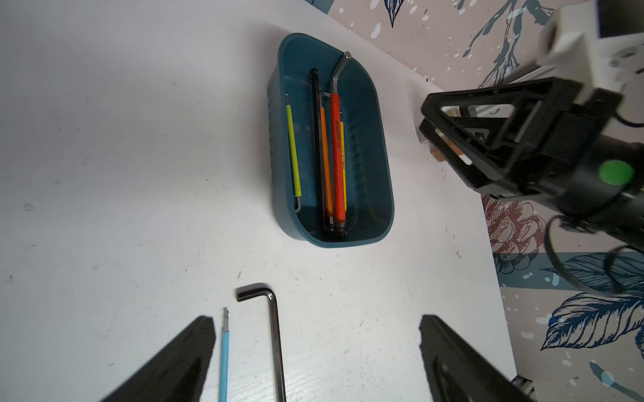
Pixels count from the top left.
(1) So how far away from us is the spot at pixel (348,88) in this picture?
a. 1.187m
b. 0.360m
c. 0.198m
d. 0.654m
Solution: b. 0.360m
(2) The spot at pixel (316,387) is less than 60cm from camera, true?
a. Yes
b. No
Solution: a. Yes
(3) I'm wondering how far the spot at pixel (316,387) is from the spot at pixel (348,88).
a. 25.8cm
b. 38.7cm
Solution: b. 38.7cm
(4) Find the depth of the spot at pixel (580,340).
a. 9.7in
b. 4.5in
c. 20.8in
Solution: c. 20.8in
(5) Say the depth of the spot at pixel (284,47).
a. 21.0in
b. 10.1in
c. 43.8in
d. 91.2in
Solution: b. 10.1in
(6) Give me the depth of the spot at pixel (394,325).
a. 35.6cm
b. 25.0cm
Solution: a. 35.6cm
